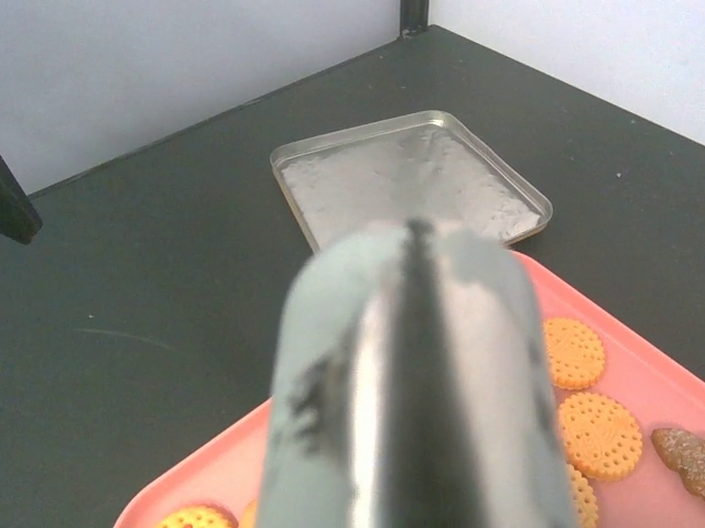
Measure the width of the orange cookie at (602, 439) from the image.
~1.7 in
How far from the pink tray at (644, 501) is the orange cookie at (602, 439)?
~1.4 in
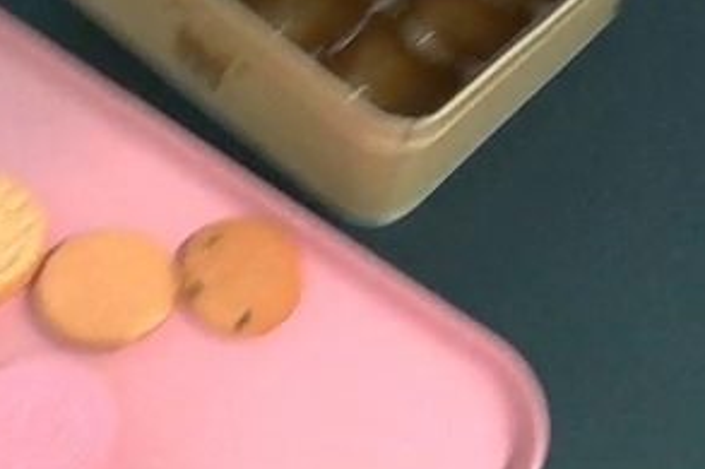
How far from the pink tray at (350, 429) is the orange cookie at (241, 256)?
~2.7 in
